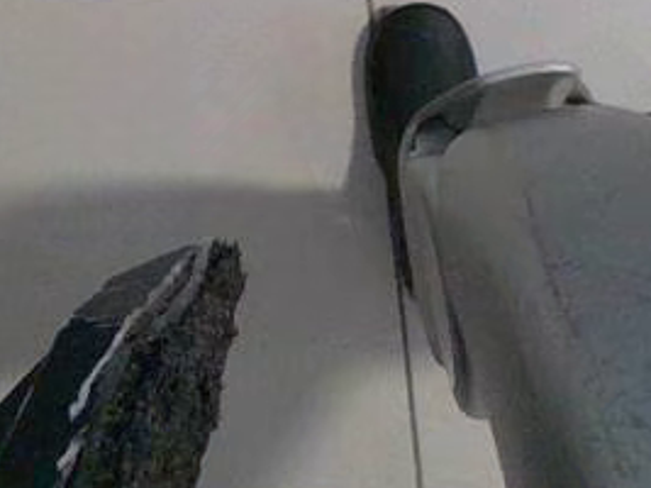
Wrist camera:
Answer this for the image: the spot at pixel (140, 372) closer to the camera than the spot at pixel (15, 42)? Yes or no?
yes

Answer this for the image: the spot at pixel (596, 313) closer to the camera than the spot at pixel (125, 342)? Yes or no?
no

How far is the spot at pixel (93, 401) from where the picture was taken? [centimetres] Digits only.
8.5

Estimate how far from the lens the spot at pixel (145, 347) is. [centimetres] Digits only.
9.3

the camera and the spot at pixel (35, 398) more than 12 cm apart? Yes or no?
no

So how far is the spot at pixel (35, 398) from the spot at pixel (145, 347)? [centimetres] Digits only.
1.1

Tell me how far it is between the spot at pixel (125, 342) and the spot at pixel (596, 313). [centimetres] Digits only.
7.3

